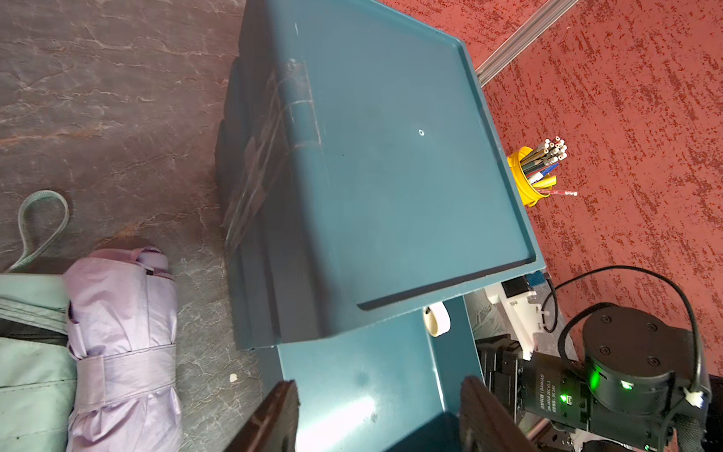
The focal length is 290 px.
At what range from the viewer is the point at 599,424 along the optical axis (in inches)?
9.35

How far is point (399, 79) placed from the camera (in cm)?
20.3

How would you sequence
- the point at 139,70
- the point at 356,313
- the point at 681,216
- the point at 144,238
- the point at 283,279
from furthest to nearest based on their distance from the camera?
1. the point at 681,216
2. the point at 139,70
3. the point at 144,238
4. the point at 283,279
5. the point at 356,313

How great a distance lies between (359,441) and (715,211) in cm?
66.9

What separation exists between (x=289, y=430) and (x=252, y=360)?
24.4 cm

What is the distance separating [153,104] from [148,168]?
2.89 inches

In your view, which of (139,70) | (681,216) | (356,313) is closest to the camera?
(356,313)

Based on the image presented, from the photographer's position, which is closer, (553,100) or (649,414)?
(649,414)

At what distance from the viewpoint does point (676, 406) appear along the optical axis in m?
0.195

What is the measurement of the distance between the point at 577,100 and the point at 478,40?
264 millimetres

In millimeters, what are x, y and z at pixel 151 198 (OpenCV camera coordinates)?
(-208, -26, 307)

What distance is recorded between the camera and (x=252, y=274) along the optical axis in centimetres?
22.0

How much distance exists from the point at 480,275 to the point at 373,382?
0.163 meters

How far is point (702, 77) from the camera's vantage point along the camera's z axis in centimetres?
47.0

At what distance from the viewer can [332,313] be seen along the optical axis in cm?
12.5

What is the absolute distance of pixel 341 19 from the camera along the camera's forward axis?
0.190 meters

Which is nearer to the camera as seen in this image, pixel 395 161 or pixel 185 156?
pixel 395 161

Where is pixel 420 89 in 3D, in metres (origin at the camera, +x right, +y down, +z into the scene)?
(0.044, -0.093, 0.213)

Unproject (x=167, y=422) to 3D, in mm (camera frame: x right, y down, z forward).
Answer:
(-140, 134, 223)

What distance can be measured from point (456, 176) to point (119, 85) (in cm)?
35.9

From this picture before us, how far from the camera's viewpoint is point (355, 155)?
16.1 cm

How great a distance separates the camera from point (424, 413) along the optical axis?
0.990 feet
